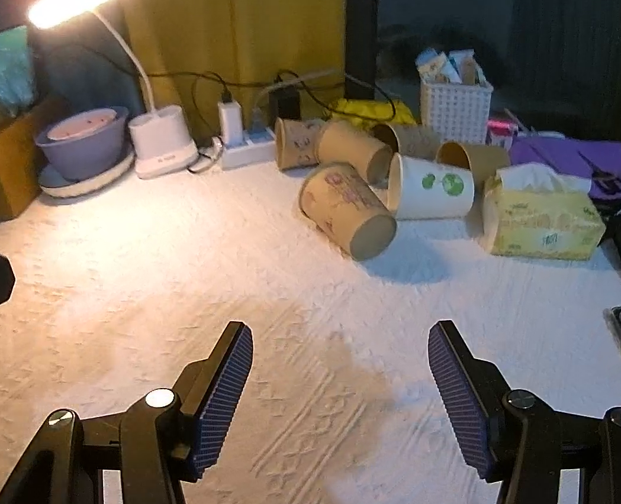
Question: Can you tell how far the spot at <398, 132> is from the camera, in meters?
Answer: 0.425 m or so.

Question: Camera distance of the spot at <247, 420>, in meters?
Answer: Depth: 0.218 m.

Question: The spot at <476, 244> further away than the spot at <586, 348>? (yes/no)
Answer: yes

Question: Depth of the spot at <485, 38> from the viewer, in meters?
Answer: Estimated at 0.525 m.

Question: The spot at <366, 501> and the spot at <516, 288>: which is further from the camera?
Answer: The spot at <516, 288>, I'd say.

Question: Not the pixel distance, the real one: how far is the spot at <476, 244> from the spot at <516, 288>, in meters?
Answer: It comes to 0.070 m.

